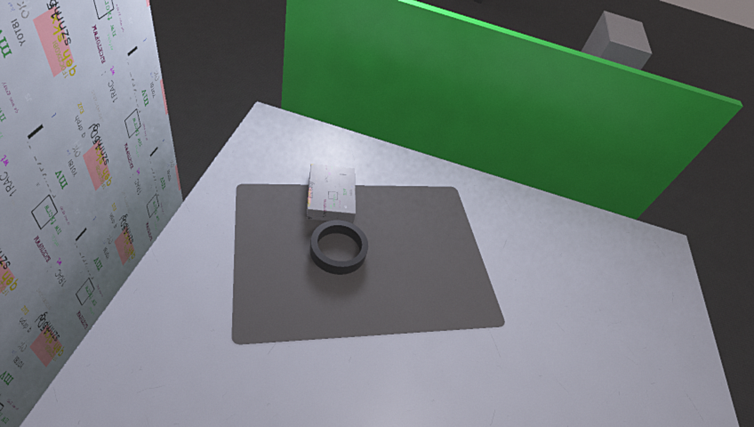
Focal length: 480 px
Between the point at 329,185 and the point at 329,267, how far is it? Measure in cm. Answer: 17.2
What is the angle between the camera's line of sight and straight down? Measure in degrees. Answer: 42
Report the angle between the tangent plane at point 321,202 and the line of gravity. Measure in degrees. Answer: 90
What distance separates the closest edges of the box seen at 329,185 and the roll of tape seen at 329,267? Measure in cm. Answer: 1.5
